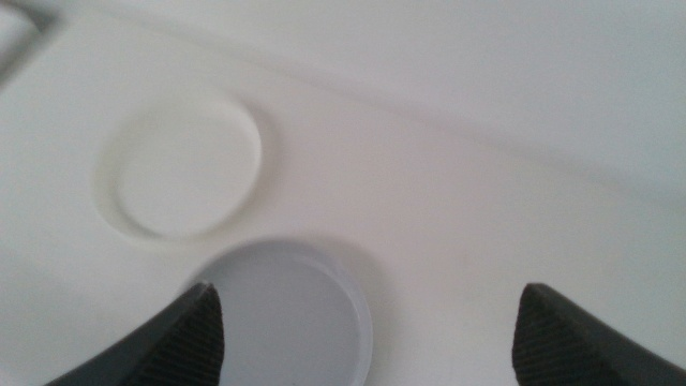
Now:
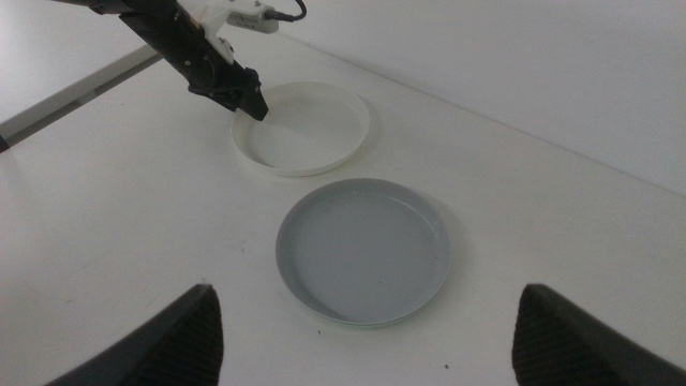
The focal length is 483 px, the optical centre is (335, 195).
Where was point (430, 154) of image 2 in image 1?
[341, 180]
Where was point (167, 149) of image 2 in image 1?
[23, 230]
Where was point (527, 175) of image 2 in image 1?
[457, 189]
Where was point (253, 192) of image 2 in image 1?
[131, 275]
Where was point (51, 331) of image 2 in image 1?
out of view
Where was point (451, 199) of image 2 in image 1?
[370, 242]
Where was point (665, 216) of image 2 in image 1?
[621, 220]
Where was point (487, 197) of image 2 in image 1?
[411, 231]
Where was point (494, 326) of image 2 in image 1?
out of view
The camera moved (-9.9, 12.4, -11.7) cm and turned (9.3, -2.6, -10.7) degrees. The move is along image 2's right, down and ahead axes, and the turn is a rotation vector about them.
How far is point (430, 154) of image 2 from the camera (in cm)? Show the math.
Match in image 1: (341, 180)
Lens distortion: small
With the camera's turn undone = (341, 180) rotated by (-9.3, 2.6, 10.7) degrees = (358, 262)
Disparity in y = 262 - 154 = 108 px
Pixels from centre = 262 - 195 = 67 px
Depth = (focal length · move down - pixels from centre · move ahead) / disparity = (483 · 12.4 - 67 · (-11.7)) / 108 = (5989.2 - (-783.9)) / 108 = 6773.1 / 108 = 62.7 cm
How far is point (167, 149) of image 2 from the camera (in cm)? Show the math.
Match in image 1: (23, 230)
Lens distortion: small
With the camera's turn undone = (23, 230) rotated by (-9.3, 2.6, 10.7) degrees = (40, 251)
Disparity in x = 40 - 167 = -127 px
Pixels from centre = 40 - 335 = -295 px
Depth = (focal length · move right - pixels from centre · move ahead) / disparity = (483 · (-9.9) - (-295) · (-11.7)) / (-127) = (-4781.7 - 3451.5) / (-127) = -8233.2 / (-127) = 64.8 cm
